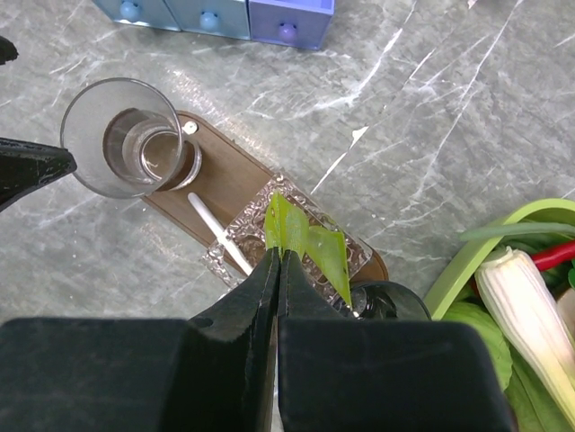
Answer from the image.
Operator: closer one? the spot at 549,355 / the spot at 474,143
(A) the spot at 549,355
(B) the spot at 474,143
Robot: (A)
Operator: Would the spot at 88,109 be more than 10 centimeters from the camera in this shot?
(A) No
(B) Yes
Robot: (B)
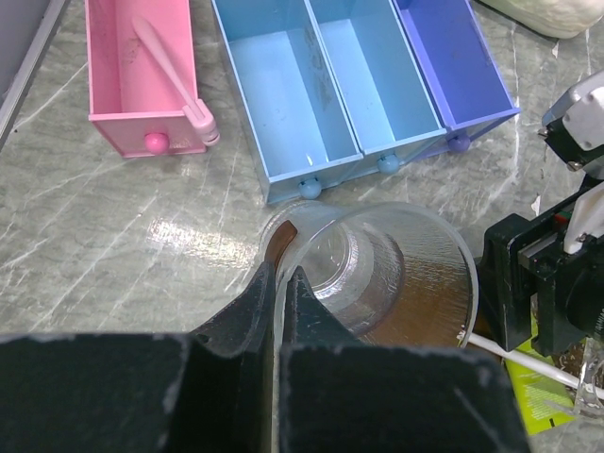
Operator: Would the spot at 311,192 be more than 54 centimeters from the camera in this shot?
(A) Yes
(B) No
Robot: (B)
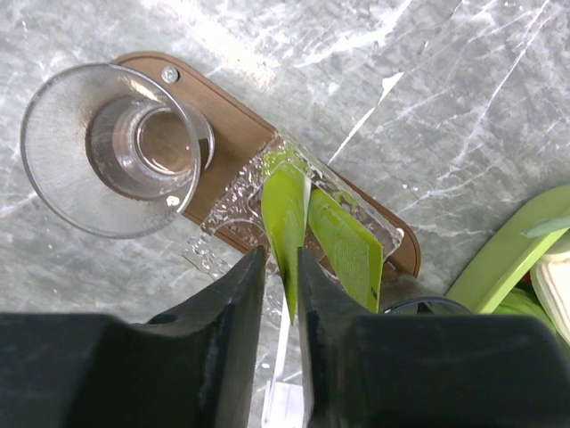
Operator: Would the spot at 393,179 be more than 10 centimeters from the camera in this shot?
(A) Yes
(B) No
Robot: (A)
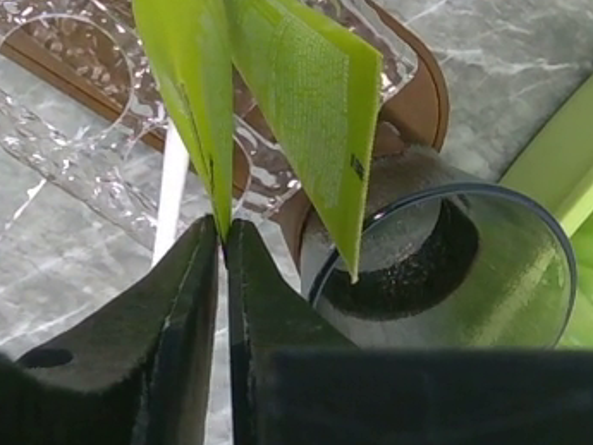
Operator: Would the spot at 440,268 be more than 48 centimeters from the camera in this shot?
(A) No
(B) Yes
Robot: (A)
